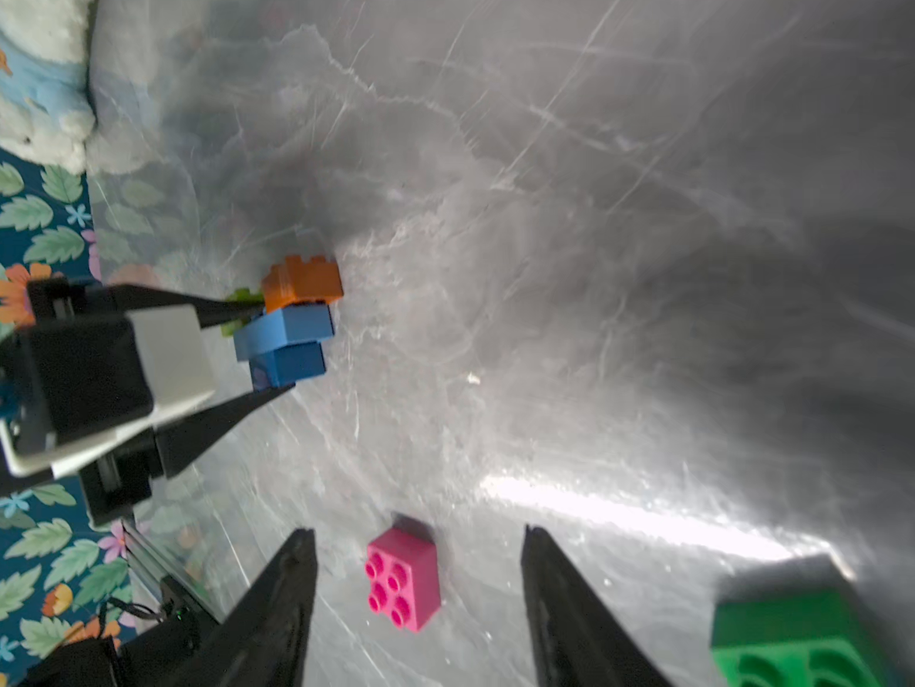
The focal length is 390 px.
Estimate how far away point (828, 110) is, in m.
0.097
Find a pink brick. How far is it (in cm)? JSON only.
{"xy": [402, 576], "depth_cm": 18.7}
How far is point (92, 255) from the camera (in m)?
0.642
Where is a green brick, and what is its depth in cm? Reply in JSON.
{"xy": [795, 641], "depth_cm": 9.9}
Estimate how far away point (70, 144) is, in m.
0.558
